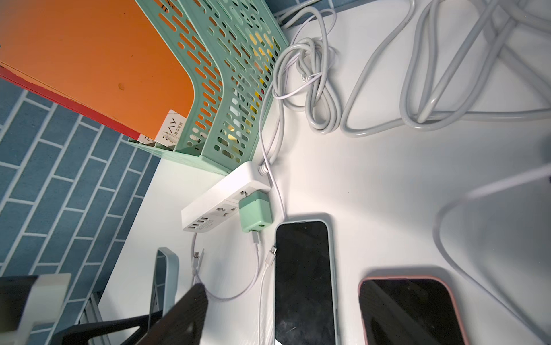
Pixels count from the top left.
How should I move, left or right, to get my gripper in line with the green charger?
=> left
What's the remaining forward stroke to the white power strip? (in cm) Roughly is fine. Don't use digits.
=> seventeen centimetres
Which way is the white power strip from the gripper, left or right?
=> left
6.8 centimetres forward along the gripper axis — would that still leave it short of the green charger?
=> yep
